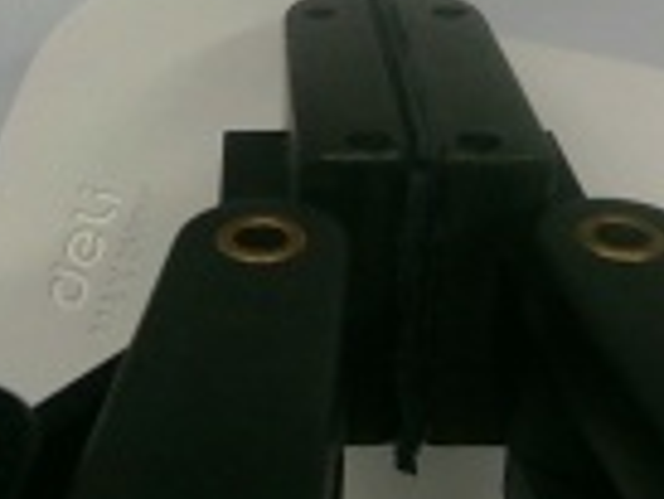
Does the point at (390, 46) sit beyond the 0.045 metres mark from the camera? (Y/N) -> Y.
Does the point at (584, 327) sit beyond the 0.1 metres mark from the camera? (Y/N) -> N.
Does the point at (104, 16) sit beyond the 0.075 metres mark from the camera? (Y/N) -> Y.
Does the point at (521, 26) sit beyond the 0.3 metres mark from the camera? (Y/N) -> N.
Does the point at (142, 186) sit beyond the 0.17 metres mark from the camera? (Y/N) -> N.
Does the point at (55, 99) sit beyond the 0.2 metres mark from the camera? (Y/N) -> N.
